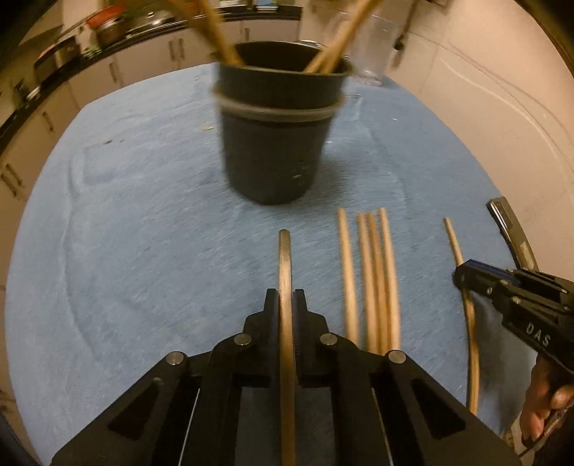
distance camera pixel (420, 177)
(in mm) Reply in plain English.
Along the camera's viewing axis, pixel (420, 177) is 198 millimeters out.

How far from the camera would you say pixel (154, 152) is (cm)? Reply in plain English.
Pixel (154, 152) sits 18.0 centimeters from the camera.

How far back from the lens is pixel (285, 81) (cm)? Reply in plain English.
Looking through the camera, pixel (285, 81) is about 7.7 centimeters away.

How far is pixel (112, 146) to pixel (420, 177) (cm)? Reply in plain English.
The segment joining pixel (112, 146) and pixel (420, 177) has a length of 35.1 centimeters.

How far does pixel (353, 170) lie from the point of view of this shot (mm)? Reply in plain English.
Along the camera's viewing axis, pixel (353, 170) is 187 millimeters out.

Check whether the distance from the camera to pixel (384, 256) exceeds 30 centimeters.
nope

